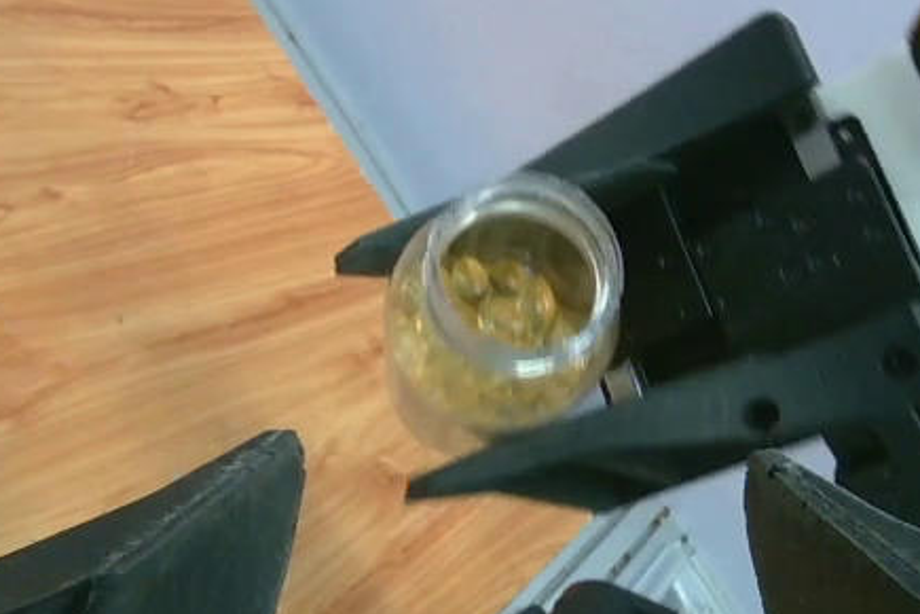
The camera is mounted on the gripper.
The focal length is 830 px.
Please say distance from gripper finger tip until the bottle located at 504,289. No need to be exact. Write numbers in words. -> four centimetres
